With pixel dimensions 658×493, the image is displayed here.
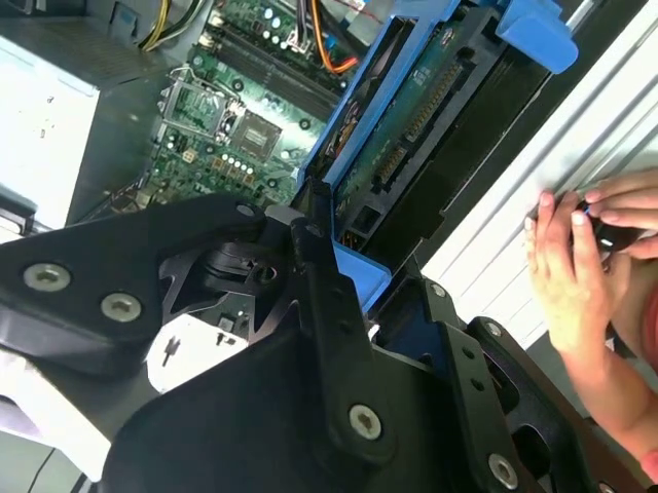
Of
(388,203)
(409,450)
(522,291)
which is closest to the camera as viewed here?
(409,450)

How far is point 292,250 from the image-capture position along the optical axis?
4.16 inches

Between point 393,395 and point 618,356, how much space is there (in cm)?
62.5

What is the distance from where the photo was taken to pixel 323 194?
143 millimetres

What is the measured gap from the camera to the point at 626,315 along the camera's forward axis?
693 millimetres

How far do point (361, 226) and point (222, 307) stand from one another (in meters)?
0.27

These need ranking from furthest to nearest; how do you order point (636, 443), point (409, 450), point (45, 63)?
point (636, 443) > point (45, 63) > point (409, 450)

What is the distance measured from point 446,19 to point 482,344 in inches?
3.78

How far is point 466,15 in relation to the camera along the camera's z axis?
0.374ft

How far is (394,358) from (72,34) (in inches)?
14.65

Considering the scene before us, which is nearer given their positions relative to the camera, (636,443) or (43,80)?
(43,80)

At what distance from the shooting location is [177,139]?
429mm

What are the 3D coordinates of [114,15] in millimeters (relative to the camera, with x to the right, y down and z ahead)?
(-202, -218, 384)

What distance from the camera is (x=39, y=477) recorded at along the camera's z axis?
121.1 cm

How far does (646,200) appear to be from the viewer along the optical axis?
38.4cm

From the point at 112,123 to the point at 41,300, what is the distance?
0.995 ft

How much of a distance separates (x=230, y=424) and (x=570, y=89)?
0.27 meters

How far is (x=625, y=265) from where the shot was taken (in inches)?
17.60

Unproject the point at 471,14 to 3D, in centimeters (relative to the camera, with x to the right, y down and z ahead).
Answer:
(4.0, -6.3, 11.1)

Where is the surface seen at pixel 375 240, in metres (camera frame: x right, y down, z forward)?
(0.016, -0.001, 0.133)

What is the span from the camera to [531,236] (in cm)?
46.6

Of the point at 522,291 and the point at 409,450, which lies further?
the point at 522,291

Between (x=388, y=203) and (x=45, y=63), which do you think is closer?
(x=388, y=203)
